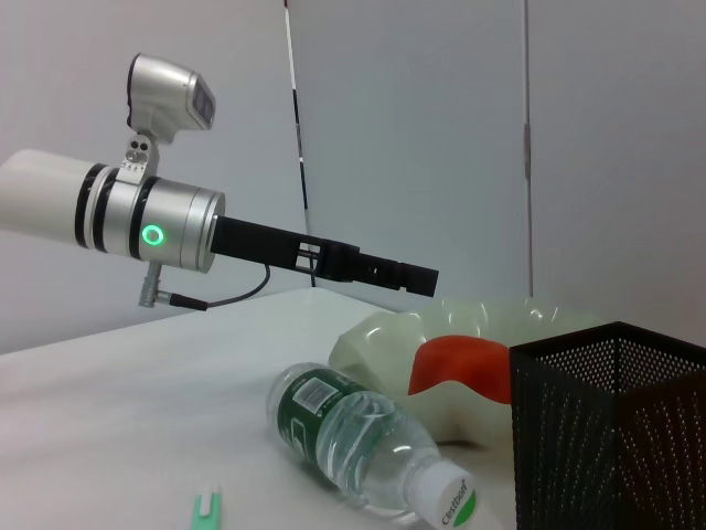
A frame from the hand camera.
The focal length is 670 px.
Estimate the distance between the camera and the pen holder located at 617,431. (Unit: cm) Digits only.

27.8

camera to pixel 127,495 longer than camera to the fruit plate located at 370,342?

no

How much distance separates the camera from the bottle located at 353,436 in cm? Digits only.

39.3

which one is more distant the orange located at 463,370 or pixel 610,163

pixel 610,163

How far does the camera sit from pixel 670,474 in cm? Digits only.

29.4

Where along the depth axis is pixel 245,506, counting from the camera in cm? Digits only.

41.4

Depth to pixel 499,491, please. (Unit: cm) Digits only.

40.8

